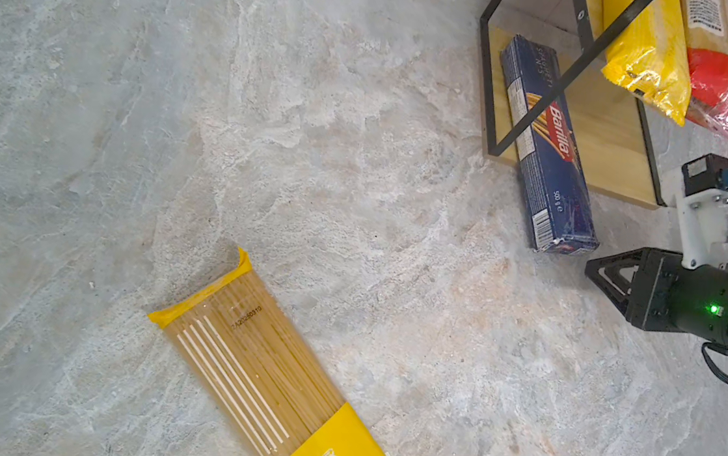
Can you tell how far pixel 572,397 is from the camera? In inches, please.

17.8 inches

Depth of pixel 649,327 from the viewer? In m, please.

0.366 metres

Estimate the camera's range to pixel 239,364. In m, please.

0.336 metres

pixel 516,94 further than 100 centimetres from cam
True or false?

false

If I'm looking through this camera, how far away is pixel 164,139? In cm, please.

40.7 centimetres

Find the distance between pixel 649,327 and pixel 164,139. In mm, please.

460 millimetres

